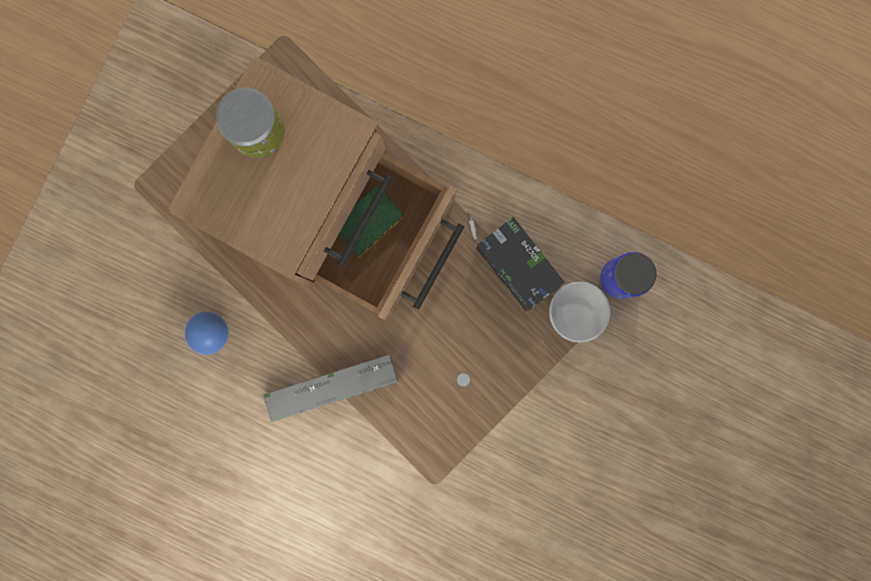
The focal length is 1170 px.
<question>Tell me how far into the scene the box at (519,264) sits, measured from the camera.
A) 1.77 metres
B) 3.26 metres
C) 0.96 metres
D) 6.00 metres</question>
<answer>A)</answer>
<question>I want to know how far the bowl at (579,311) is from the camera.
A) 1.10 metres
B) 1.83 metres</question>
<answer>B)</answer>
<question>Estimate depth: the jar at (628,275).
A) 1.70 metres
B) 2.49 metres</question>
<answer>A)</answer>
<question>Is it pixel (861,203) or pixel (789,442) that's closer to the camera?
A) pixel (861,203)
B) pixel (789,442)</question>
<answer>B)</answer>
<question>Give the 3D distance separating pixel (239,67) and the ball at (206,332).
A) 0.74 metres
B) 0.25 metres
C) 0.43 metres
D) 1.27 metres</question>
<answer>C)</answer>
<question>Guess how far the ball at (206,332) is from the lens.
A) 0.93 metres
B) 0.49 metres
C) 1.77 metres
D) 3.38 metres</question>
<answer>C)</answer>
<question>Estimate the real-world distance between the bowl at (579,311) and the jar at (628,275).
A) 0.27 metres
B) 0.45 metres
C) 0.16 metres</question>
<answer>C)</answer>
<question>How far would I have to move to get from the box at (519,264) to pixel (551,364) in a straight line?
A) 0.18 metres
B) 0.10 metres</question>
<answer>A)</answer>
